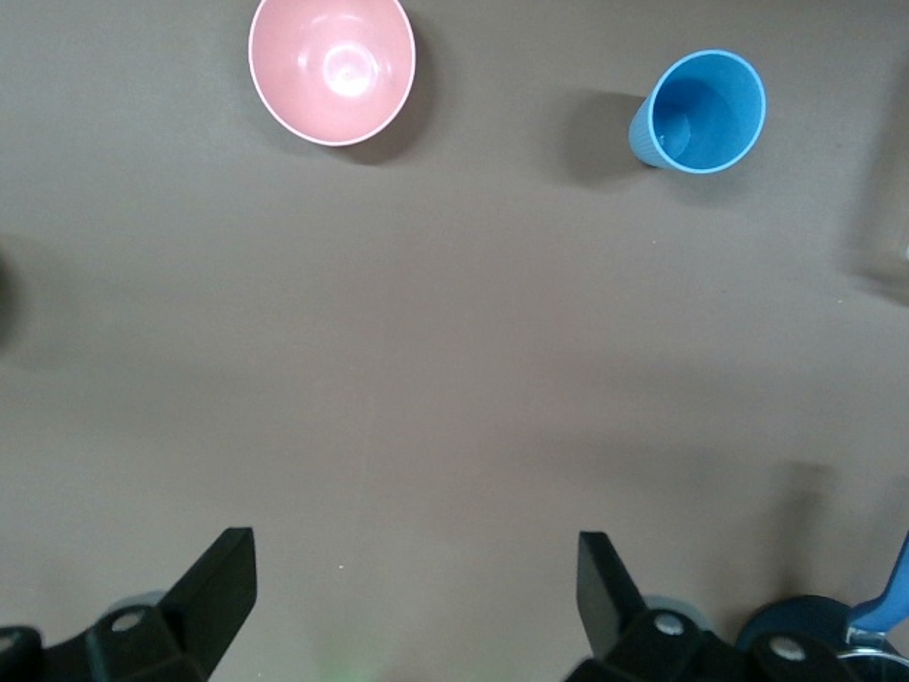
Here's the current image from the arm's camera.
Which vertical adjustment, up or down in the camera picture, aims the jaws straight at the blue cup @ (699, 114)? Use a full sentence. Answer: In the gripper's camera frame, the direction toward the blue cup @ (699, 114) is up.
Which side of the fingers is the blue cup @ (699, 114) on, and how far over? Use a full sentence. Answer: Measured sideways from the fingers, the position of the blue cup @ (699, 114) is 0.219 m right.
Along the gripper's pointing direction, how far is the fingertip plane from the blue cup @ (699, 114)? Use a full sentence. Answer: In the pointing direction, the distance still to close between the jaws and the blue cup @ (699, 114) is 0.326 m.
